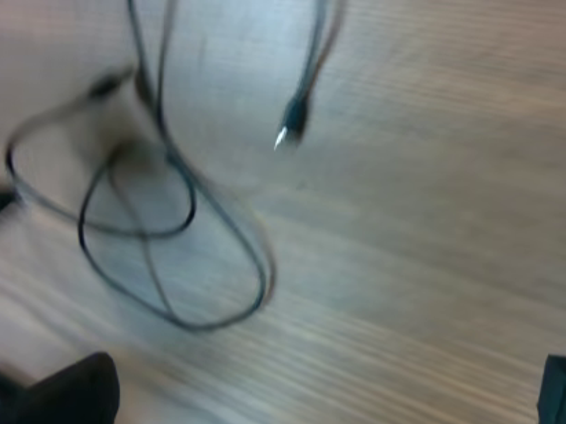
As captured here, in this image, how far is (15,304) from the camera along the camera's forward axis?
45.4 cm

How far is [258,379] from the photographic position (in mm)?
316

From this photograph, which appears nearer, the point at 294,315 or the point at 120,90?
the point at 294,315

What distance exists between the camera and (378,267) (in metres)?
0.244

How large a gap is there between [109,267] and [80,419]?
0.971ft

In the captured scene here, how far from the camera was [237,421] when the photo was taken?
1.114 feet

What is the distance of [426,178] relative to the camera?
0.217 m

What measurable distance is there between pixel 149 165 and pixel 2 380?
0.363 m

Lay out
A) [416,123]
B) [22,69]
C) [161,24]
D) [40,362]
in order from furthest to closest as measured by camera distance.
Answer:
[40,362] > [22,69] > [161,24] > [416,123]

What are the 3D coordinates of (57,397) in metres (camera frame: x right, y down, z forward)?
(-0.037, 0.031, 0.079)

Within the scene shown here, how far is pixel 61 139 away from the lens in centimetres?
35.1

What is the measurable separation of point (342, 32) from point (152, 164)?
6.22 inches

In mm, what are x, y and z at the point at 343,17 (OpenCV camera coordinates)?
(30, -96, 217)

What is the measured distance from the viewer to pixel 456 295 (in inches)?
8.84

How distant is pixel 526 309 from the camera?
8.17 inches

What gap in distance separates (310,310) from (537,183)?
5.88 inches

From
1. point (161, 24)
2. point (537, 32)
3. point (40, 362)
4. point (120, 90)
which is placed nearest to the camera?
point (537, 32)

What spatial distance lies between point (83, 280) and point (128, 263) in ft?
0.202

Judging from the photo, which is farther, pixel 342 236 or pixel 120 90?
pixel 120 90

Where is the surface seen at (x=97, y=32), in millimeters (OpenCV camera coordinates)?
(-119, -116, 303)

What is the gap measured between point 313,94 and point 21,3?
0.233 meters

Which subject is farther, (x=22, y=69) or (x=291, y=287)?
(x=22, y=69)

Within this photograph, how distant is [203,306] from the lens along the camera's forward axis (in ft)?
1.062
